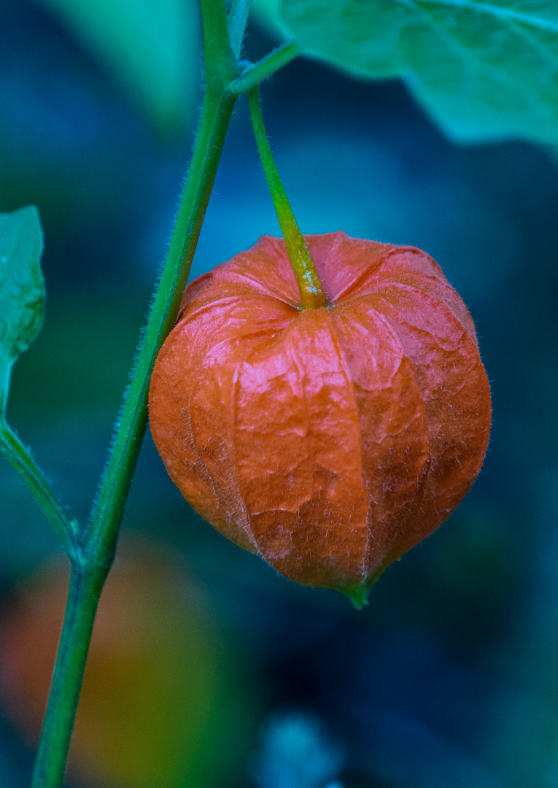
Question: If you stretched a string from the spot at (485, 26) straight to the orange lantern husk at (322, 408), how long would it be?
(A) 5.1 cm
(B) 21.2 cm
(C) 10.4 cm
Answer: (A)

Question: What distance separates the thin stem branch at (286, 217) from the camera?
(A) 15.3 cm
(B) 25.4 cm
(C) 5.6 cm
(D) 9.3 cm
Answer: (A)

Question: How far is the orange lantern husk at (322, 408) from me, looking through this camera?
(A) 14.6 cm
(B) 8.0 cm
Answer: (A)

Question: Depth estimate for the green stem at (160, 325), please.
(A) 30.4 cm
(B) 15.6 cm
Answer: (B)

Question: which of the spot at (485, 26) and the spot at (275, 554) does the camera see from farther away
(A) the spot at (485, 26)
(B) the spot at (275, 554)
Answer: (B)

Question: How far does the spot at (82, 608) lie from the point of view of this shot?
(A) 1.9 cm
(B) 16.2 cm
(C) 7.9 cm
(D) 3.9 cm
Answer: (B)

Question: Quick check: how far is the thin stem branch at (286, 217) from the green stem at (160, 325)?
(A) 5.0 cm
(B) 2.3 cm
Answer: (B)

